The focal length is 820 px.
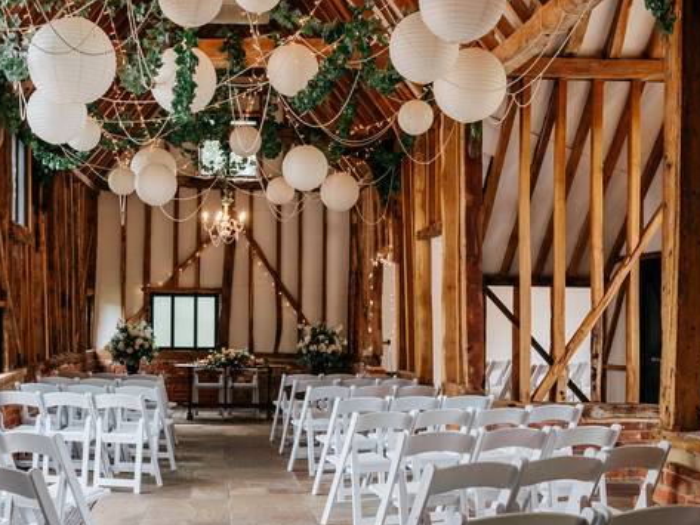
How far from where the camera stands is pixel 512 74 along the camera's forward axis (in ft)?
26.7

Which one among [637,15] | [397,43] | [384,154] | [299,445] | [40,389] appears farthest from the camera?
[384,154]

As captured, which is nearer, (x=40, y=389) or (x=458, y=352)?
(x=40, y=389)

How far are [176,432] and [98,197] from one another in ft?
18.7

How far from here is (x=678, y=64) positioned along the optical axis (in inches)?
182

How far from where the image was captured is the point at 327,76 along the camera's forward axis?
7.59 m

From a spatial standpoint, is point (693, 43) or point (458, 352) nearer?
point (693, 43)

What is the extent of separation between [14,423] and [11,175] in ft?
9.19

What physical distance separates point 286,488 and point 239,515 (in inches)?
44.8

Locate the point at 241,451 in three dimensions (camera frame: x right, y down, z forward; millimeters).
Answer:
(-1239, 2167, 9214)

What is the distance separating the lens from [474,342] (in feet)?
28.0

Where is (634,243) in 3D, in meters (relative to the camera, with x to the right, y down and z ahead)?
(2.61, -0.16, 8.11)

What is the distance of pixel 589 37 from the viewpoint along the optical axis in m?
7.99

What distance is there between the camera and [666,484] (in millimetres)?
4409

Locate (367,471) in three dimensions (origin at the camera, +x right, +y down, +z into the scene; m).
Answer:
(0.11, 1.36, 5.32)

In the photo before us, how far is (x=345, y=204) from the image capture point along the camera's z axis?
808cm

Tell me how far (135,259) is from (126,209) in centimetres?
93

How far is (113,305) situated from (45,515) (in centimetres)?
1215

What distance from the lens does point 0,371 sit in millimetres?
8679

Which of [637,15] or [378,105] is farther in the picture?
[378,105]

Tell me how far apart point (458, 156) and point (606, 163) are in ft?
6.54

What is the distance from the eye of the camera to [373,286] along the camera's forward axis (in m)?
13.6

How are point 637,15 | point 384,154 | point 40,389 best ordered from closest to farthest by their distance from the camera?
1. point 40,389
2. point 637,15
3. point 384,154
